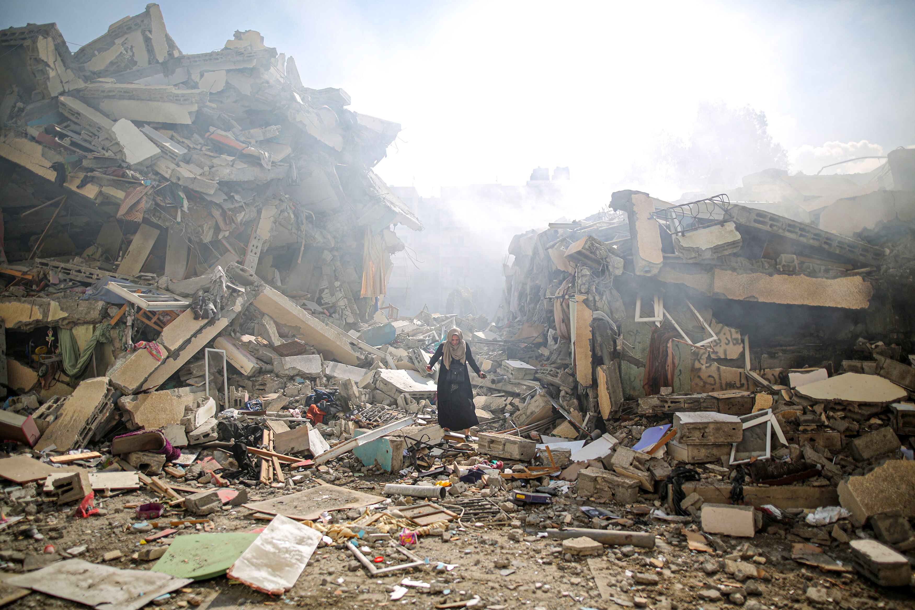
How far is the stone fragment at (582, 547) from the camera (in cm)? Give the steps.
Edges: (562, 547), (602, 545)
True span ≈ 30.9 cm
Apparent span = sqrt((602 - 562)^2 + (547 - 545)^2) = 40 px
Focal length ≈ 450 px
Depth = focal length * true span / apparent span = 450 * 30.9 / 40 = 347.6 cm
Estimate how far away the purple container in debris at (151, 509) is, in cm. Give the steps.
Edges: (135, 512), (163, 508)
True span ≈ 25.9 cm
Apparent span = sqrt((163 - 135)^2 + (512 - 508)^2) = 28 px
Depth = focal length * true span / apparent span = 450 * 25.9 / 28 = 416.2 cm
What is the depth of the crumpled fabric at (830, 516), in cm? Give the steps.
Edges: (805, 521), (846, 509)
True span ≈ 36.5 cm
Apparent span = sqrt((846 - 805)^2 + (521 - 509)^2) = 43 px
Depth = focal length * true span / apparent span = 450 * 36.5 / 43 = 382.0 cm
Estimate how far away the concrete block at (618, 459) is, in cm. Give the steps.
Edges: (605, 468), (633, 449)
True span ≈ 36.7 cm
Apparent span = sqrt((633 - 605)^2 + (468 - 449)^2) = 34 px
Depth = focal length * true span / apparent span = 450 * 36.7 / 34 = 485.7 cm
